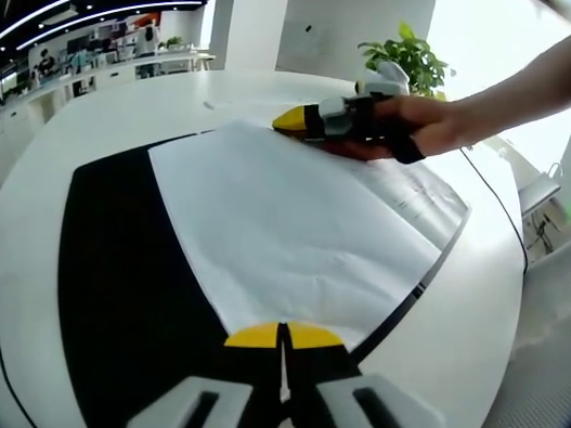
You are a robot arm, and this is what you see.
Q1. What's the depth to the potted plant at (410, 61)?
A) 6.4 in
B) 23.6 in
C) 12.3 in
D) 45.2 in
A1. B

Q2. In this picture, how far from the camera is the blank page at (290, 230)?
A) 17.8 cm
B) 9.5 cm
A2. A

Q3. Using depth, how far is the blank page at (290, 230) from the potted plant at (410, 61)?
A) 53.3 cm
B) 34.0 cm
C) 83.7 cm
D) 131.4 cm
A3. C

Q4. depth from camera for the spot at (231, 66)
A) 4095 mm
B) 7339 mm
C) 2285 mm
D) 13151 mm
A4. C

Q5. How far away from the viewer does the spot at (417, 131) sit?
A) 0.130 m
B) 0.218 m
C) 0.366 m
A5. B

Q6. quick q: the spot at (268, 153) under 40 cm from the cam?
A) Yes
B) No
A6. A

